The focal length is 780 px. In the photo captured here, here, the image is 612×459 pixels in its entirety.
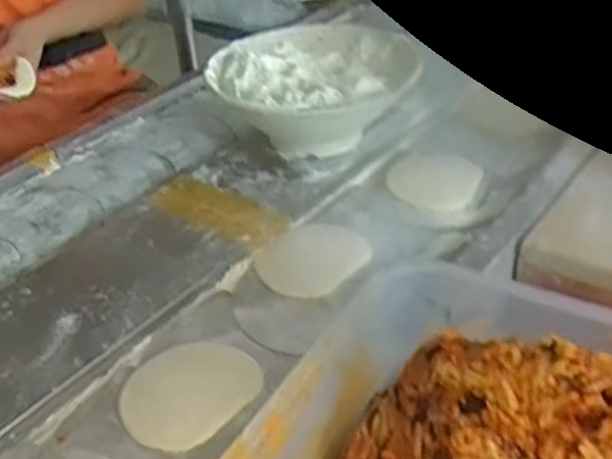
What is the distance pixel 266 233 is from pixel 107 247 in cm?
14.3

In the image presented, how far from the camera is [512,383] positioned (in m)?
0.390

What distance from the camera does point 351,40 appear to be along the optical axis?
875 millimetres

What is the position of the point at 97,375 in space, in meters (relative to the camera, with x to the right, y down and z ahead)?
(-0.156, 0.110, 0.581)

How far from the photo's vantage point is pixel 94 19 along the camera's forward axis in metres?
1.103

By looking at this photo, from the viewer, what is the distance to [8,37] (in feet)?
3.299

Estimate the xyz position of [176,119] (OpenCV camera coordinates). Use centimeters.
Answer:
(-15.5, -13.2, 93.6)

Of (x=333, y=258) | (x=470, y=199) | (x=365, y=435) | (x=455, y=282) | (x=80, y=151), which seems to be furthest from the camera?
(x=80, y=151)

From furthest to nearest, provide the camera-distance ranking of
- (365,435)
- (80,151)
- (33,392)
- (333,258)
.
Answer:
(80,151) > (333,258) > (33,392) > (365,435)

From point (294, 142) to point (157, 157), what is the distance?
6.15 inches

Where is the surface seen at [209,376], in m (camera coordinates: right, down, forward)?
(-0.071, 0.108, 0.569)

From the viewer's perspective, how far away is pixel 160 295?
25.23 inches

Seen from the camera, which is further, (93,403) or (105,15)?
(105,15)

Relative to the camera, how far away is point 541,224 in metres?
0.706

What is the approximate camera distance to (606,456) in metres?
0.370

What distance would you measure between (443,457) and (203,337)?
0.816 feet

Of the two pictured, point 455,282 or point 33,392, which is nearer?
point 33,392

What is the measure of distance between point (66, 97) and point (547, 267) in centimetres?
78.1

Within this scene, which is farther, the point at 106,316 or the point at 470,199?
the point at 470,199

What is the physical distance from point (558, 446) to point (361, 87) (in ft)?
1.429

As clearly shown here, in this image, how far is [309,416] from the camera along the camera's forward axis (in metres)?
0.455

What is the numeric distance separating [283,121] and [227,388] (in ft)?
0.994

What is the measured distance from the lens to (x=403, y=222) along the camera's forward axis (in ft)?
2.353
